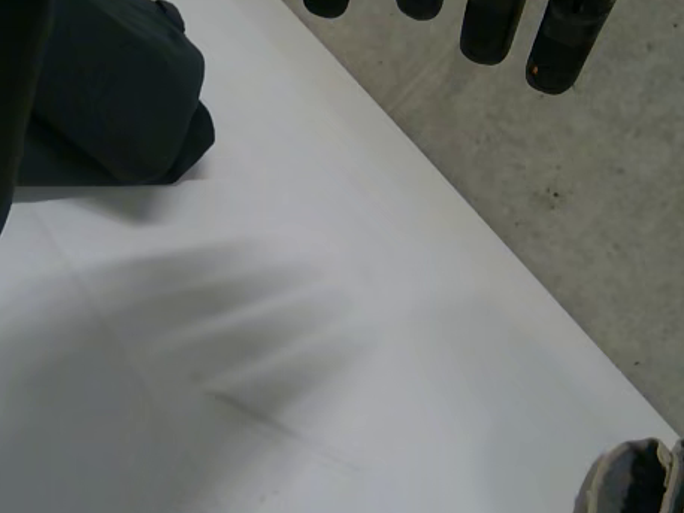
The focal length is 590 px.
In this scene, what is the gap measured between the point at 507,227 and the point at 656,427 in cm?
24.6

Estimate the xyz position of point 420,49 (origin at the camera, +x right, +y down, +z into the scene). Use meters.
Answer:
(0.094, -0.248, 0.699)

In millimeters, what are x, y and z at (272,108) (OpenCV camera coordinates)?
(-56, -119, 464)

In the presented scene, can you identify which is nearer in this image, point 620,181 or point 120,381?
point 120,381

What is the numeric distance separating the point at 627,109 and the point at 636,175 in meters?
0.068

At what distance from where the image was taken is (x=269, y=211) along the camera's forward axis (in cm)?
34.8

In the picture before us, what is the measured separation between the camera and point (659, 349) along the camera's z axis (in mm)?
630

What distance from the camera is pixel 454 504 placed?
284 mm

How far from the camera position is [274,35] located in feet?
2.018

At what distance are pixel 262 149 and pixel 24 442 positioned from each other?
0.268 meters

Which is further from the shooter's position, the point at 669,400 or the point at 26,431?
the point at 669,400

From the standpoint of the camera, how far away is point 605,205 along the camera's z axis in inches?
24.90

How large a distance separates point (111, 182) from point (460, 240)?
37.2 centimetres

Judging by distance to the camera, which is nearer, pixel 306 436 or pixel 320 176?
pixel 306 436

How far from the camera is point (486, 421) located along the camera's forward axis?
14.08 inches

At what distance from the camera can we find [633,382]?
2.115 feet

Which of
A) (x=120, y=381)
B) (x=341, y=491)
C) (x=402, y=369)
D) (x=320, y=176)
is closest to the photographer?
(x=120, y=381)

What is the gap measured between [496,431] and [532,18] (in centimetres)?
47.2

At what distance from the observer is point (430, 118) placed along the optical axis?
0.707 metres

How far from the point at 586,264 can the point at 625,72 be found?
204 millimetres

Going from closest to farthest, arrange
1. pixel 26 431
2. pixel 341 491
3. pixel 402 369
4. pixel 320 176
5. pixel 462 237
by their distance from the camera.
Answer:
pixel 26 431, pixel 341 491, pixel 402 369, pixel 320 176, pixel 462 237

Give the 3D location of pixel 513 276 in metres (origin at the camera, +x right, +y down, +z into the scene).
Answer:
(0.173, 0.020, 0.610)

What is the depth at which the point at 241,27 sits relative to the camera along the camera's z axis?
553 millimetres
